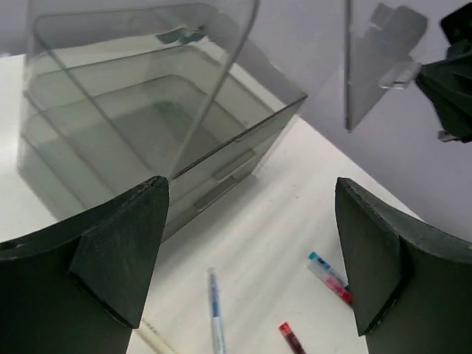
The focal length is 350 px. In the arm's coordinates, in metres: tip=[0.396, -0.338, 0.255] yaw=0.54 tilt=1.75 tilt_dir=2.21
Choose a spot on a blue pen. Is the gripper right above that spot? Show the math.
Blue pen: at (216, 312)
Where the gripper would land: below the picture
Gap right in the picture: about 0.076 m
Gap up in the picture: about 0.063 m
Picture right, in the arm's axes = (cos(yaw), sin(yaw)) = (cos(0.54), sin(0.54)) = (0.858, 0.514)
Picture up, in the arm's axes = (-sin(yaw), cos(yaw)) = (-0.514, 0.858)
Move = gap right * picture right + gap up * picture up = 0.076 * (0.858, 0.514) + 0.063 * (-0.514, 0.858) = (0.033, 0.093) m
Target = tip + move = (0.396, -0.338) + (0.033, 0.093) = (0.429, -0.245) m
Length of the move = sqrt(0.033^2 + 0.093^2) = 0.099 m
Lined up (within 0.02 m)? 0.099 >= 0.02, so no
